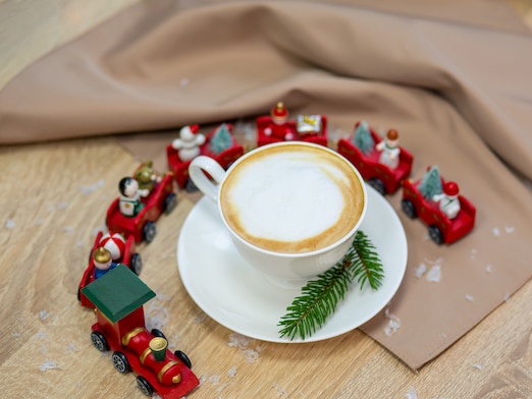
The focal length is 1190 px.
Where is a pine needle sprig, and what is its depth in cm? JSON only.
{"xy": [332, 289], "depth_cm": 77.8}
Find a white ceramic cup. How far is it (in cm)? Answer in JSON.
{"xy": [286, 207], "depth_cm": 76.7}
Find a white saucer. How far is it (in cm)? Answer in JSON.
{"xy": [271, 300], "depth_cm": 78.5}
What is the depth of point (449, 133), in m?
0.915
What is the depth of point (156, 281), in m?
0.811
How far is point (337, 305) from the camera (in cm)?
78.3
